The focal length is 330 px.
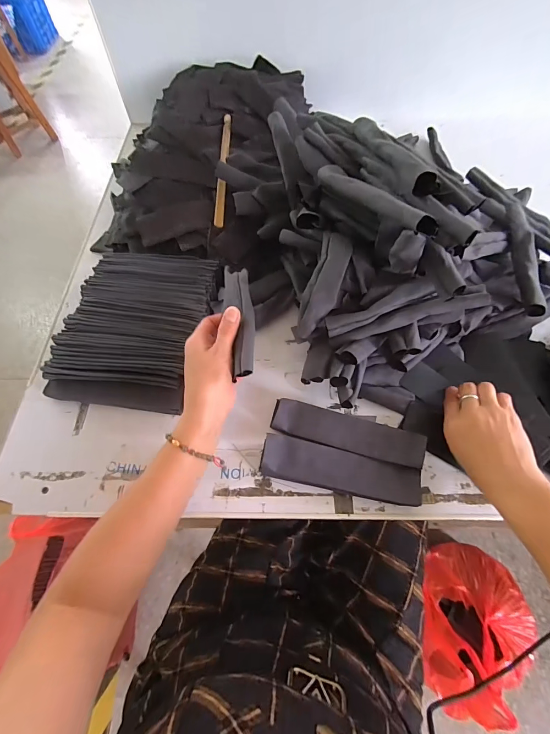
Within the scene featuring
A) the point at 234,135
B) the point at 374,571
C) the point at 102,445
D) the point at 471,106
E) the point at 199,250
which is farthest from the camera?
the point at 471,106

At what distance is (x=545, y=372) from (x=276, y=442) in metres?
0.367

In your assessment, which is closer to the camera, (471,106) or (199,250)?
(199,250)

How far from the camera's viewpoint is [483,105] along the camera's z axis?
772 millimetres

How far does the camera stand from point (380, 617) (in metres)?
0.451

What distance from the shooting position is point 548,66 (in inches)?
27.34

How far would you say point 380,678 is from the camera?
43.2 cm

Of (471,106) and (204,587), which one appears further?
(471,106)

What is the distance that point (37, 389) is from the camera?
46.2 cm

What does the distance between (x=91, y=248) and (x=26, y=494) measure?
0.426 m

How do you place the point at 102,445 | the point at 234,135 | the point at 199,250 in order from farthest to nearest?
the point at 234,135 > the point at 199,250 > the point at 102,445

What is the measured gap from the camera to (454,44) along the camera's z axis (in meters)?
0.730

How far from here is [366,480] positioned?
40.0 cm

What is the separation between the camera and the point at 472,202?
416mm

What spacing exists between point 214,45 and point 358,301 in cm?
78.8

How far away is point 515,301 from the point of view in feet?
1.547

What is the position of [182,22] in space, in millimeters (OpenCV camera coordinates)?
(-205, -760, 737)

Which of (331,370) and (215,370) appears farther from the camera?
(331,370)

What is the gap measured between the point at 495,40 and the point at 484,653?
1.336 metres

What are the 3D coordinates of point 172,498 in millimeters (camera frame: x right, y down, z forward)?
(-105, 136, 344)

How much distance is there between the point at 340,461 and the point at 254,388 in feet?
0.490

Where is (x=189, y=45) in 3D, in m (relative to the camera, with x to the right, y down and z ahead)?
(-0.196, -0.737, 0.766)

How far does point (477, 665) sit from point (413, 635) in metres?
0.354
